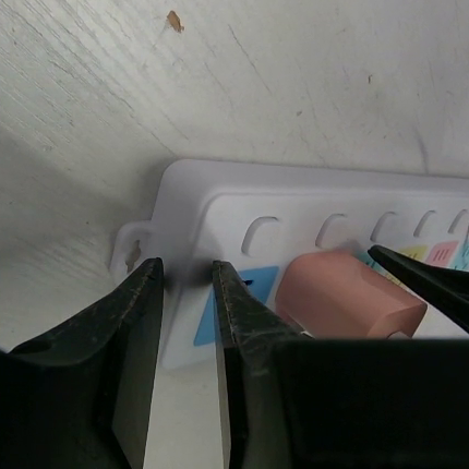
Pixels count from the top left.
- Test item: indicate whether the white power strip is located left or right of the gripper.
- Right
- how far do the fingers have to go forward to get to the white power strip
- 1.4 cm
